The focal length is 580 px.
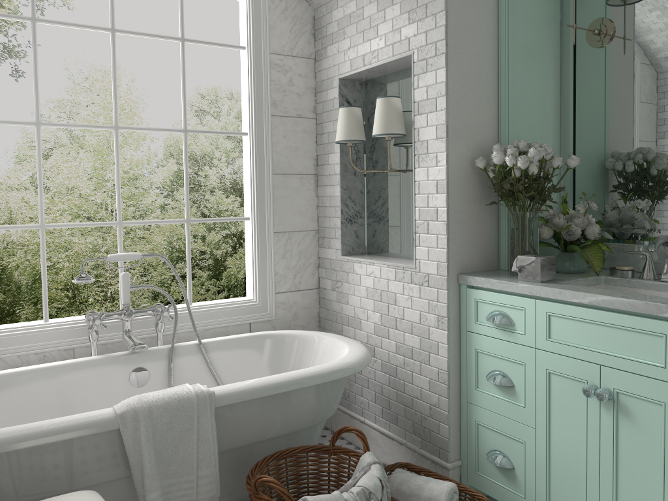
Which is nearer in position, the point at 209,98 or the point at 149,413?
the point at 149,413

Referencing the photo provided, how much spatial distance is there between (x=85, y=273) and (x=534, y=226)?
220 cm

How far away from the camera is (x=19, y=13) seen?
7.30 meters

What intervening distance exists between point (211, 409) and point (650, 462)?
1.63 m

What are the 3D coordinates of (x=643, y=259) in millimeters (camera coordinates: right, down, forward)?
(1486, 159, 2775)

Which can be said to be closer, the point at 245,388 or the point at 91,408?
the point at 245,388

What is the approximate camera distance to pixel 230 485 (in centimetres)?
251

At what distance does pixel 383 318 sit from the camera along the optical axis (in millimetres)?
3242

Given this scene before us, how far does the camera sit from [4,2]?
23.6ft

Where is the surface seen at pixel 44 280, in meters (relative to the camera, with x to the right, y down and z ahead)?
(-1.49, 0.28, 2.97)

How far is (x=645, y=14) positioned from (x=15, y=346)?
346 centimetres

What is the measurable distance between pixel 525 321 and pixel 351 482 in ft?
3.27

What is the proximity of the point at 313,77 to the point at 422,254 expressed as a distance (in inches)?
58.6

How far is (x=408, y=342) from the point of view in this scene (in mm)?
3066

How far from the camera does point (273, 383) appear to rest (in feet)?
7.99

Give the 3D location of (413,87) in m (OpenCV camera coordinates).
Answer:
(0.40, -0.71, 2.95)

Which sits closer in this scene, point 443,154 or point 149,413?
point 149,413

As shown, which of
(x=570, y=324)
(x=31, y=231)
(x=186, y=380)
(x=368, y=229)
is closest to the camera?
(x=570, y=324)

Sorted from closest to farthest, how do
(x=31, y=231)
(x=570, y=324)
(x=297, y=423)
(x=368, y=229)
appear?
(x=570, y=324)
(x=297, y=423)
(x=368, y=229)
(x=31, y=231)

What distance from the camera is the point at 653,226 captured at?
274cm

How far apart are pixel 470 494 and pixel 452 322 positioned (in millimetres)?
763

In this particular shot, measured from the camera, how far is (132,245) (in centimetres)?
813

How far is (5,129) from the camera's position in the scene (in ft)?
23.8
